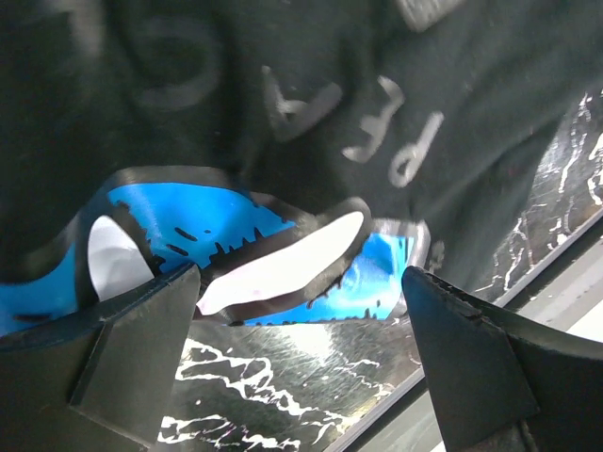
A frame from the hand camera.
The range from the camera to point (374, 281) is 0.199 metres.
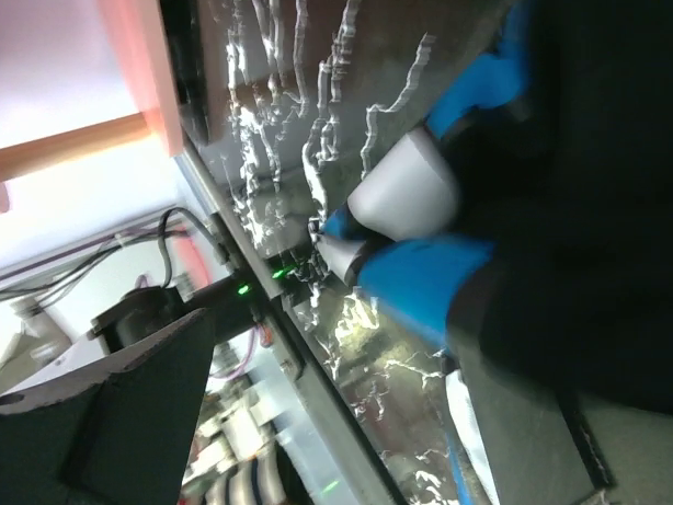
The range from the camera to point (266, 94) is 0.238 metres.
